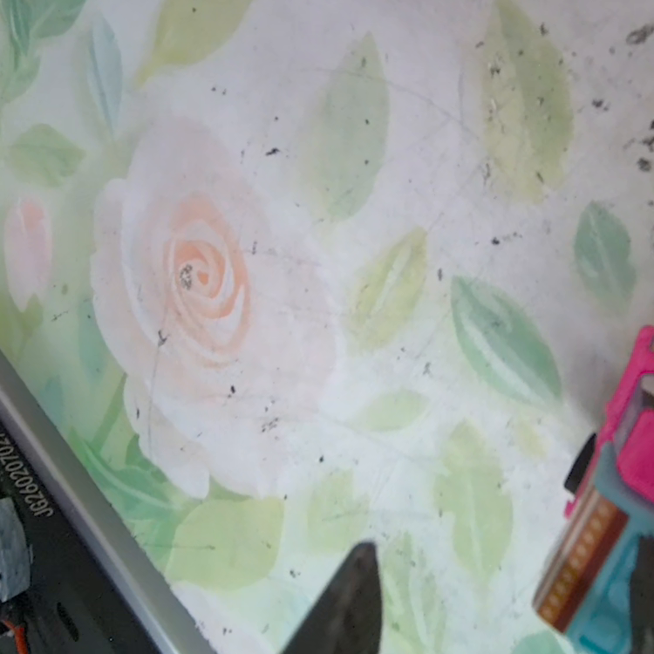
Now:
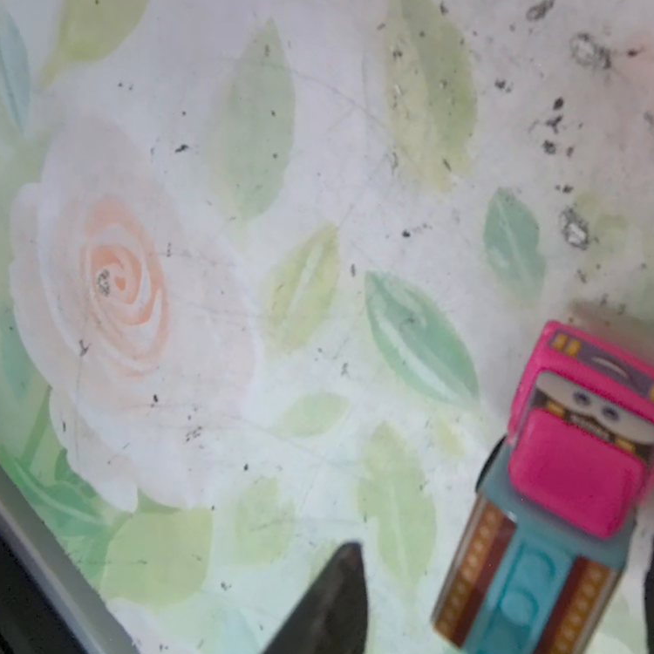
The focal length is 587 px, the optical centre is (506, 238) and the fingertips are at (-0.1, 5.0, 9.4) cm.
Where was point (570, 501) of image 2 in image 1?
out of view
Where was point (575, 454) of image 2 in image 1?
out of view
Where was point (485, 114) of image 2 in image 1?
[580, 131]
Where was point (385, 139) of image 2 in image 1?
[479, 150]
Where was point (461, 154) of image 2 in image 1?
[555, 168]
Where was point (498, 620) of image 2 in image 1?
[604, 608]
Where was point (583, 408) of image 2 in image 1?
out of view
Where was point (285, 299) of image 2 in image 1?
[370, 299]
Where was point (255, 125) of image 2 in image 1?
[349, 132]
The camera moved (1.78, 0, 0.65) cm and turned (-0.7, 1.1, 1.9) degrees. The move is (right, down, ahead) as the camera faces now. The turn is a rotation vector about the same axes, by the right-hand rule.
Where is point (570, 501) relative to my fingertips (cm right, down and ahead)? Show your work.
In image 1: out of view, so can't triangulate
Depth: about 9.2 cm
Right of the camera: about 1.0 cm
Down from the camera: about 3.9 cm
Offset = (right, down, depth) - fingertips = (1.0, 3.9, 9.2) - (-0.1, 5.0, 9.4) = (1.1, -1.1, -0.2) cm
Between the fingers? maybe
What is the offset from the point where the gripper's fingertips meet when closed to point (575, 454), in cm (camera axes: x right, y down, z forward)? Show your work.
In image 1: out of view, so can't triangulate
Depth: about 9.2 cm
Right of the camera: about 1.1 cm
Down from the camera: about 3.2 cm
Offset = (right, down, depth) - fingertips = (1.1, 3.2, 9.2) - (-0.1, 5.0, 9.4) = (1.2, -1.8, -0.2) cm
Between the fingers? maybe
